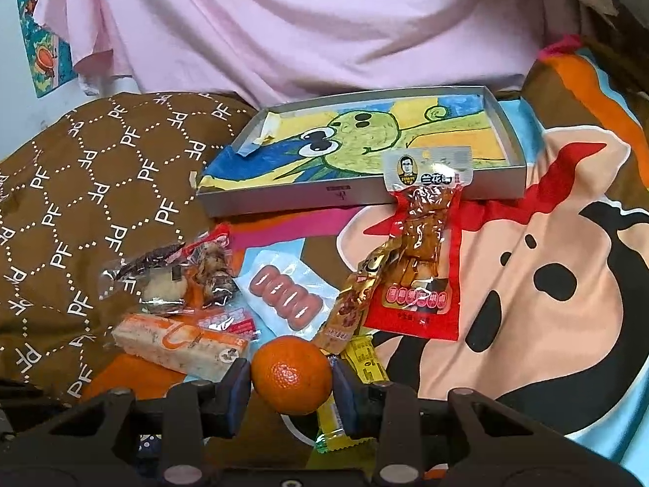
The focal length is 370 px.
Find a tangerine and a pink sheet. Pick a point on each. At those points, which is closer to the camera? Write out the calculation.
Tangerine: pixel (291, 372), depth ≈ 13.3 cm
Pink sheet: pixel (275, 20), depth ≈ 49.3 cm
Comparison: 13.3 < 49.3
Closer: tangerine
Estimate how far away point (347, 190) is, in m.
0.34
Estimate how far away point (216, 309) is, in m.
0.32
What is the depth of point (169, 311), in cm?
34.3
